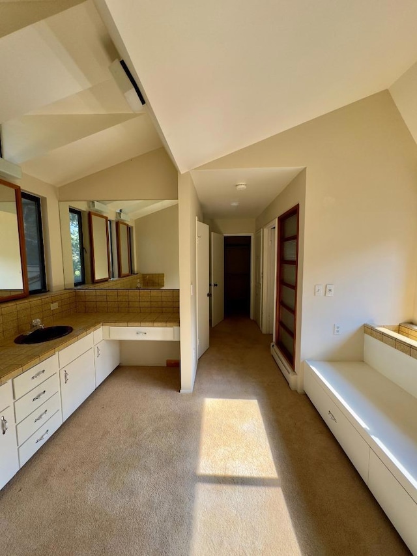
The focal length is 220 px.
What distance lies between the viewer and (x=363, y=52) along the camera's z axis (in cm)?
136

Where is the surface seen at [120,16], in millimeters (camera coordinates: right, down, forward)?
(-301, -898, 763)

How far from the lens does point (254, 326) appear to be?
4.64 meters

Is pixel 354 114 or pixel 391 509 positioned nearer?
pixel 391 509

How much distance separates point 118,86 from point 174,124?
0.36 meters

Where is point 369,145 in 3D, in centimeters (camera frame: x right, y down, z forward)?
(148, -122, 204)

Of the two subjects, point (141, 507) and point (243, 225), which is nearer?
point (141, 507)

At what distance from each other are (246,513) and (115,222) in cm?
306

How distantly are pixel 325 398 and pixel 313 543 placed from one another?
949 mm

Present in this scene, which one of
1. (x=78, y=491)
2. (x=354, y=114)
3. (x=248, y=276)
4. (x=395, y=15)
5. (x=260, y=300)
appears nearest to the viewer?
(x=395, y=15)

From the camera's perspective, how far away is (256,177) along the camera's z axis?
2.36 m

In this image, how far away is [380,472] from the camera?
1.25 m

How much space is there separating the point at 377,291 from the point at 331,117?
5.54 feet

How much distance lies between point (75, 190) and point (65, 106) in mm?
1037

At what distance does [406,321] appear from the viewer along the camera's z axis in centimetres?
218

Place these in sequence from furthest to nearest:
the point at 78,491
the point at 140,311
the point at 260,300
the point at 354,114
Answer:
the point at 260,300 → the point at 140,311 → the point at 354,114 → the point at 78,491

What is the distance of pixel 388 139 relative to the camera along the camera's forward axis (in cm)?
203

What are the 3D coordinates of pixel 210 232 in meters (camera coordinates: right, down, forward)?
(0.03, -0.93, 4.54)

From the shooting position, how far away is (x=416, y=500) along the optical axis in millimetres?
1023

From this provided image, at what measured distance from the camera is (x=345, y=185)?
210 cm

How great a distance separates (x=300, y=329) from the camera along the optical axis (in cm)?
231

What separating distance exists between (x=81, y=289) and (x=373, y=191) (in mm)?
3399

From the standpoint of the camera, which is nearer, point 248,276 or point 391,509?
point 391,509
